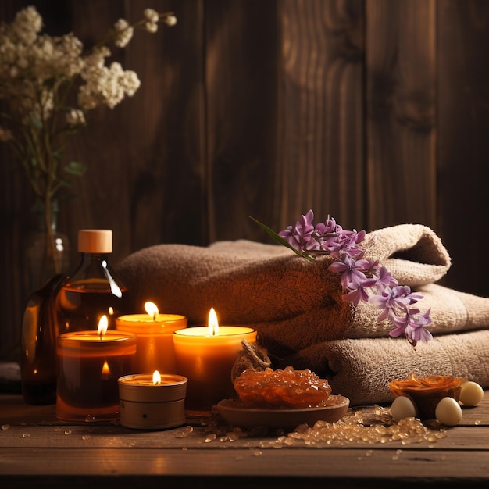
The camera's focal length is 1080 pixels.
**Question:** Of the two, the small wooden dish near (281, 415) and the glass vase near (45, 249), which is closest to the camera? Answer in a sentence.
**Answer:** The nearer to the camera, of the small wooden dish near (281, 415) and the glass vase near (45, 249), is the small wooden dish.

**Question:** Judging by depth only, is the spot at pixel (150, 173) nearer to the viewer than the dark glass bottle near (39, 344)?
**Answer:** No.

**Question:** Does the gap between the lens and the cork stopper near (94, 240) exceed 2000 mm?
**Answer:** No.

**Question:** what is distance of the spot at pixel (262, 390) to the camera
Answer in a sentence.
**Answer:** The spot at pixel (262, 390) lies at roughly 933 mm from the camera.

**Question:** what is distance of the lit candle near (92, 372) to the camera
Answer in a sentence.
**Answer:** The range from the camera to the lit candle near (92, 372) is 982 mm.

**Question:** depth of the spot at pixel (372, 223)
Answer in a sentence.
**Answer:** The camera is separated from the spot at pixel (372, 223) by 1441 mm.

